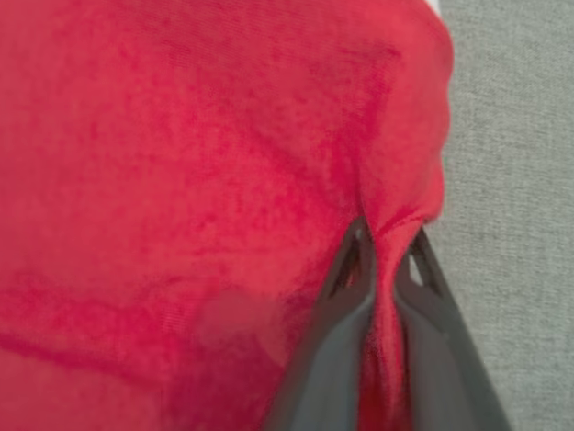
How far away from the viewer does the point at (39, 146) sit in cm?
12.5
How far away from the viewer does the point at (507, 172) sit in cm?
15.2
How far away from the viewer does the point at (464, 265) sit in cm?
14.3
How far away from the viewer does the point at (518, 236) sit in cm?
14.7
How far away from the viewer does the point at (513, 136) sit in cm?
15.6
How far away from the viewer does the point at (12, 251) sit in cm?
13.2
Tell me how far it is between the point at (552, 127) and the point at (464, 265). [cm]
6.7
